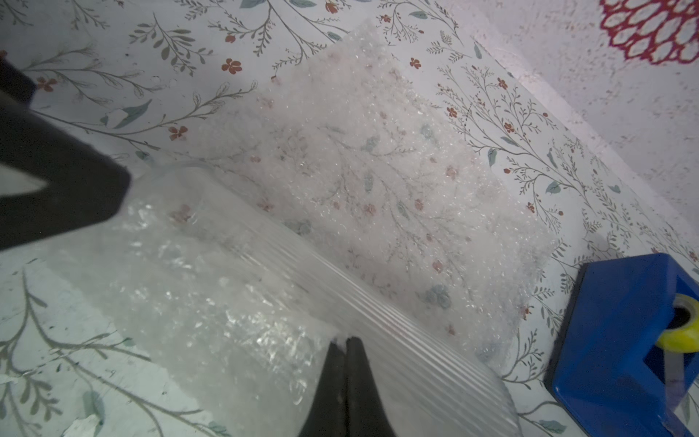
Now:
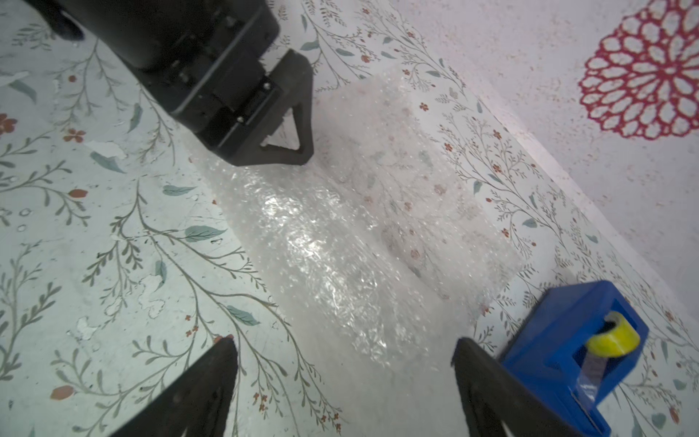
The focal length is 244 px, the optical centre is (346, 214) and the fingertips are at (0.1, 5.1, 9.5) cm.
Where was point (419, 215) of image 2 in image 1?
[434, 212]
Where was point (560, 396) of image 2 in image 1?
[645, 423]
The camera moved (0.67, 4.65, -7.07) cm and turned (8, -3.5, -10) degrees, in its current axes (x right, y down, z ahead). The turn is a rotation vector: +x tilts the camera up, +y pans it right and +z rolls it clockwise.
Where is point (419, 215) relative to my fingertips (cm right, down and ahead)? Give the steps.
In image 1: (434, 212)
Lens distortion: small
Without the rotation = (434, 212) rotated by (-8, 3.5, 10) degrees = (448, 264)
Shift in y = 264 - 215 = 49 px
Pixels from centre = 264 - 214 = 50 px
Depth = (focal length * move down - pixels from centre * move ahead) / shift = (244 * 4.65 - 50 * (-7.07)) / 49 = (1134.6 - (-353.5)) / 49 = 1488.1 / 49 = 30.4 cm
Right of the camera = (x - centre x) * depth / focal length = (419 - 346) * 30.4 / 244 = 9.1 cm
Down from the camera = (y - centre y) * depth / focal length = (215 - 214) * 30.4 / 244 = 0.1 cm
Offset = (right, down, depth) - fingertips = (9.1, 0.1, 30.4) - (0.1, 5.1, 9.5) = (9.0, -5.0, 20.9) cm
Between the fingers? no
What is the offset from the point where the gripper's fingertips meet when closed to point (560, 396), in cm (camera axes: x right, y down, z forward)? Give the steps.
In image 1: (645, 423)
Lens distortion: small
Without the rotation = (645, 423) rotated by (-8, 3.5, 10) degrees = (688, 582)
Shift in y = 582 - 396 = 186 px
Pixels from centre = 582 - 214 = 368 px
Depth = (focal length * move down - pixels from centre * move ahead) / shift = (244 * 4.65 - 368 * (-7.07)) / 186 = (1134.6 - (-2601.76)) / 186 = 3736.36 / 186 = 20.1 cm
Right of the camera: about 17.7 cm
Down from the camera: about 14.0 cm
Offset = (right, down, depth) - fingertips = (17.7, 14.0, 20.1) - (0.1, 5.1, 9.5) = (17.6, 8.9, 10.6) cm
Between the fingers? no
